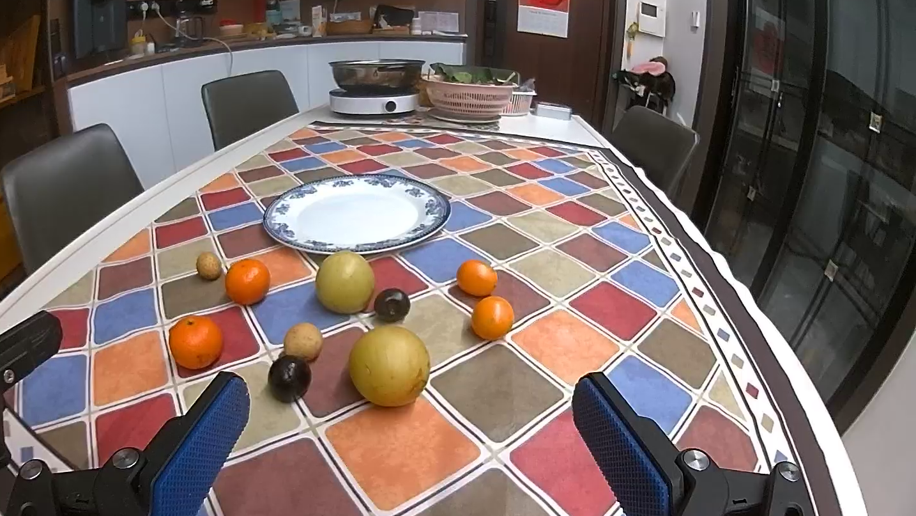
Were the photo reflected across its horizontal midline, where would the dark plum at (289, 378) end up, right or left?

left

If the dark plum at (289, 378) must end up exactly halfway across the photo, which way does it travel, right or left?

right

